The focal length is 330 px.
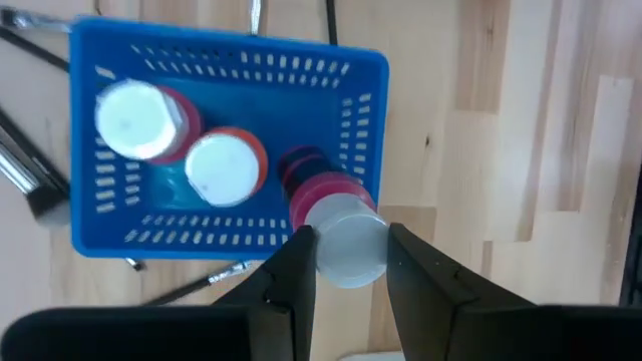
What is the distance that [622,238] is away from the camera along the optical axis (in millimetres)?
283

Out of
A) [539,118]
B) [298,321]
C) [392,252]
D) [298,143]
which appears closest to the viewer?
[298,321]

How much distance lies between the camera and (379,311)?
0.25 meters

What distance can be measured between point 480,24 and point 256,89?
0.567 feet

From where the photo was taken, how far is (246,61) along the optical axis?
7.12 inches

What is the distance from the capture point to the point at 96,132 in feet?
0.53

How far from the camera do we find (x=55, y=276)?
8.23 inches

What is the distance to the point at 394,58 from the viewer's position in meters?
0.23

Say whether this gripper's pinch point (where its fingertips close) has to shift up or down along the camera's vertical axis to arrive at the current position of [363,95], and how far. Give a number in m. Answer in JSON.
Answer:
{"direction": "up", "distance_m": 0.070}

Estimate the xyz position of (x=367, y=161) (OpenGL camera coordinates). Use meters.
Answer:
(0.025, 0.012, -0.184)

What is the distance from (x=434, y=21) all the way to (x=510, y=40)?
0.207ft

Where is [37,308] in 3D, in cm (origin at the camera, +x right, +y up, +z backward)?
(-18.6, -8.1, -20.9)

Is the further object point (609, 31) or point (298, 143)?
point (609, 31)

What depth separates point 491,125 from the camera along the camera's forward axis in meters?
0.25

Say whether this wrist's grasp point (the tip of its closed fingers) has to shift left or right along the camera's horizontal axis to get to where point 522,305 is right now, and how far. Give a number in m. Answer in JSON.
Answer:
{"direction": "right", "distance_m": 0.026}

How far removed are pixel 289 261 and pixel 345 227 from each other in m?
0.03

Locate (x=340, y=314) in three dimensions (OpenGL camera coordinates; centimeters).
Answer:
(1.3, -9.9, -24.6)

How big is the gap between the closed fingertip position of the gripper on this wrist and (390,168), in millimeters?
140

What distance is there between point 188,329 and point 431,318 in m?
0.05

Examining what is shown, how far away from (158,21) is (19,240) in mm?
164

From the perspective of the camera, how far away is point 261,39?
16.1cm

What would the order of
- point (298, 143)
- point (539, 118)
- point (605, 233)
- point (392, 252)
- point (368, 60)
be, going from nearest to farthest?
point (392, 252)
point (368, 60)
point (298, 143)
point (539, 118)
point (605, 233)

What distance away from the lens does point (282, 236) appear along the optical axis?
0.635ft

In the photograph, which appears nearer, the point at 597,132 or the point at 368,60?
the point at 368,60

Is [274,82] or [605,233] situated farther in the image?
[605,233]

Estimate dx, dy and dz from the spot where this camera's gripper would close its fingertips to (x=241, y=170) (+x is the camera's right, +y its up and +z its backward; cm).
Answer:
(-4.1, 2.4, -1.3)

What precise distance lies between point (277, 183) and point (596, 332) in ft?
0.66
